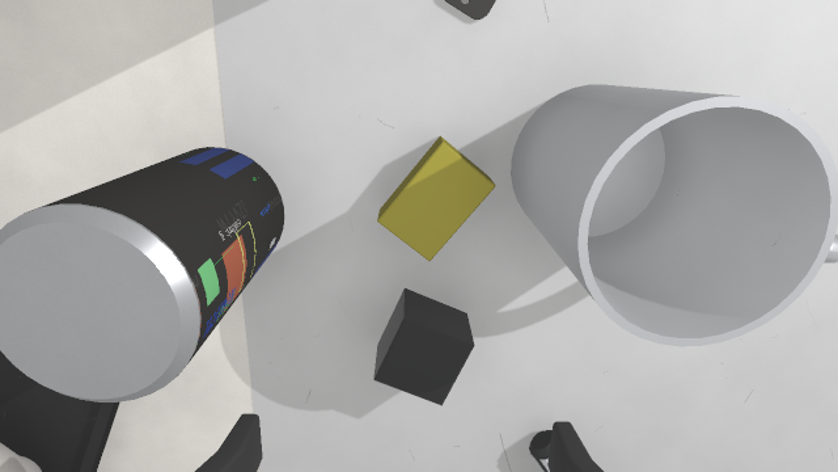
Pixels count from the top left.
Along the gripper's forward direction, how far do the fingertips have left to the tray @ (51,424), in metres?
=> Counting only the direction the gripper points, the tray is ahead of the jaw tips by 0.113 metres.
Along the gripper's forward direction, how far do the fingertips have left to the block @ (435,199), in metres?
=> Counting only the direction the gripper points, the block @ (435,199) is ahead of the jaw tips by 0.098 metres.
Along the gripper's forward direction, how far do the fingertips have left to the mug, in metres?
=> Counting only the direction the gripper points, the mug is ahead of the jaw tips by 0.093 metres.
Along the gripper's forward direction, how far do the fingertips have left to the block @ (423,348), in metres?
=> Counting only the direction the gripper points, the block @ (423,348) is ahead of the jaw tips by 0.082 metres.
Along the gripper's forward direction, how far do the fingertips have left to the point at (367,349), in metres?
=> Counting only the direction the gripper points, the point at (367,349) is ahead of the jaw tips by 0.119 metres.
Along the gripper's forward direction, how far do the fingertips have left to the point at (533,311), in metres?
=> Counting only the direction the gripper points, the point at (533,311) is ahead of the jaw tips by 0.121 metres.
